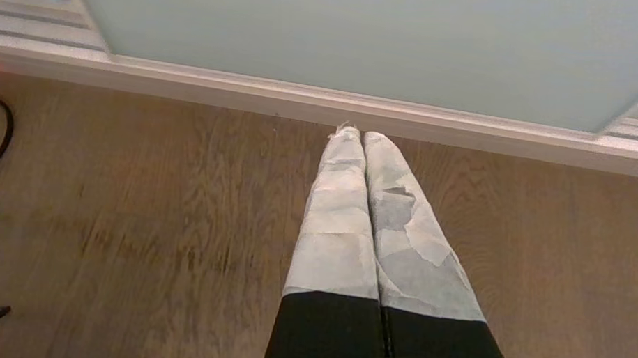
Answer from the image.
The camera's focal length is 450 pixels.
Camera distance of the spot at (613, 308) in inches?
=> 29.7
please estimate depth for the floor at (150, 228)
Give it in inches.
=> 29.3
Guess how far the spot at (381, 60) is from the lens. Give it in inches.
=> 26.7
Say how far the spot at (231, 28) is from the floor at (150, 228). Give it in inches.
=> 13.8
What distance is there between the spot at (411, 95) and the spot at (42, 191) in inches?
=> 25.4
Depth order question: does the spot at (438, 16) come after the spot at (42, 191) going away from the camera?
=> No.
